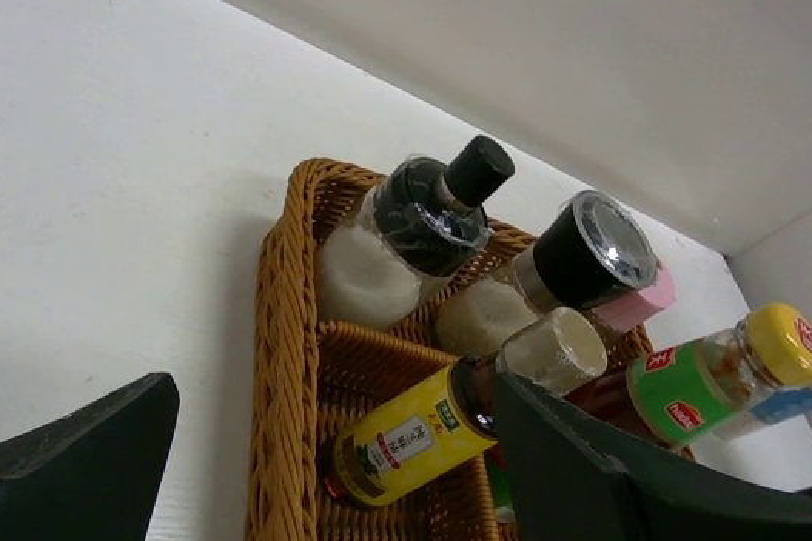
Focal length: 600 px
> Teleop here, how wide is the yellow label at (415,438) so I can set the jaws?
4.0 centimetres
> which one is more distant the yellow label at (415,438) or the blue label at (805,403)
the blue label
